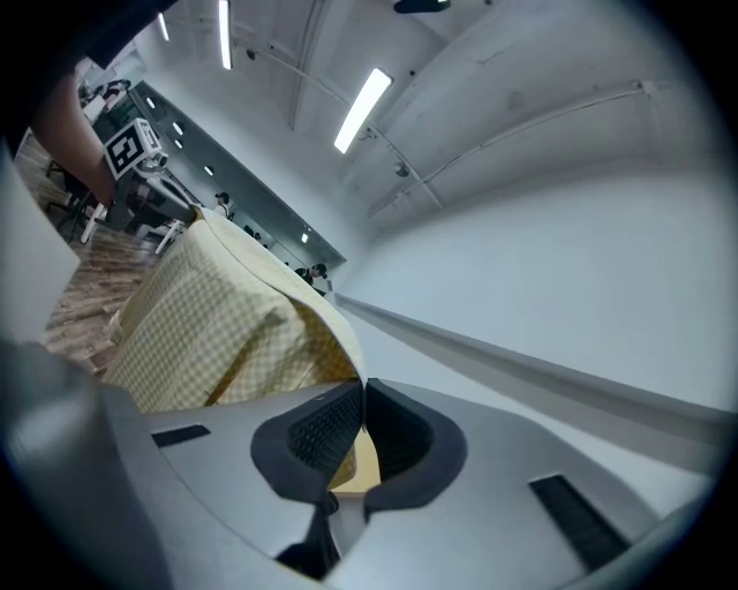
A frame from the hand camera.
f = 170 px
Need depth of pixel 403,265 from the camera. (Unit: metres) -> around 1.910 metres
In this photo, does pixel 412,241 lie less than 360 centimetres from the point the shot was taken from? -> yes
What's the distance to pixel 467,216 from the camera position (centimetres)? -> around 152.3 centimetres
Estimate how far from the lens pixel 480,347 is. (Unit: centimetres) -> around 76.5 centimetres
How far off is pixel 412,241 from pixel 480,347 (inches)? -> around 65.4 inches
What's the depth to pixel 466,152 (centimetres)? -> around 126.9 centimetres
